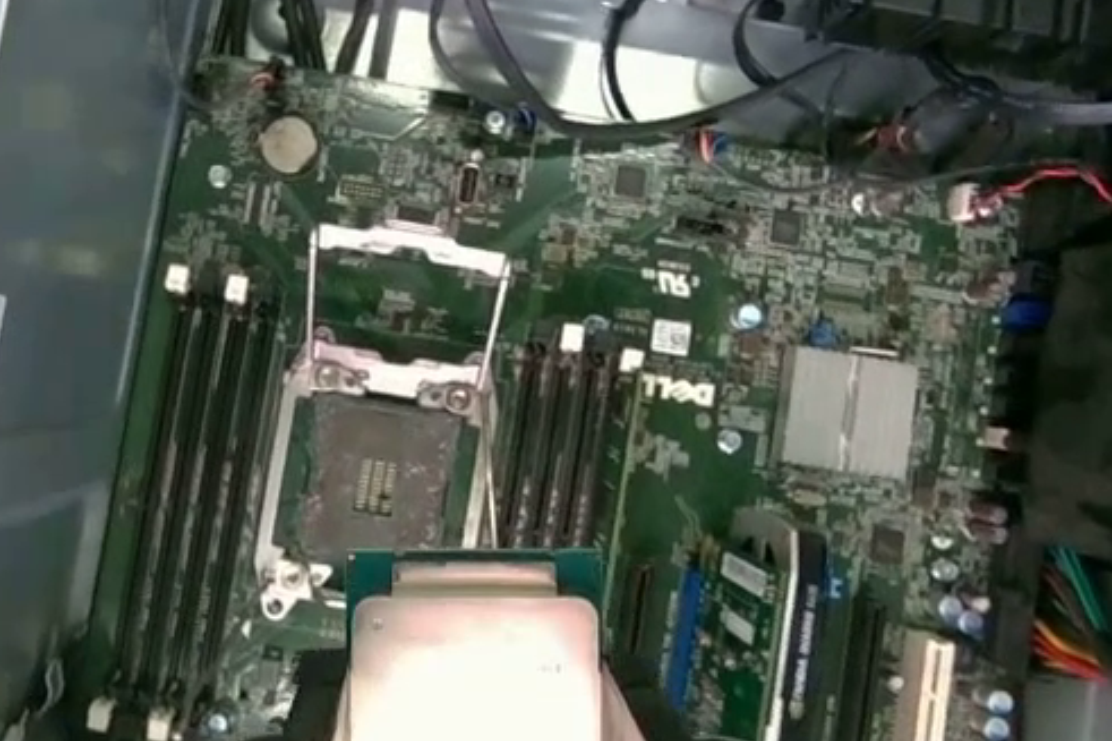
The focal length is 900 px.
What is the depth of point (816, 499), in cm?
31.4
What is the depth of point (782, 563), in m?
0.254
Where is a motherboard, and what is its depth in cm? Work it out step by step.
Position in the image: (435, 327)
Endpoints: (130, 414), (981, 438)
Size in pixels = √((981 − 130)² + (438 − 414)²) = 851 px
Actual size ≈ 30.3 cm
Distance = focal length × actual size ÷ size in pixels = 900 × 30.3 ÷ 851 = 32.0 cm
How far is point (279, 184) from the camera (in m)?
0.323
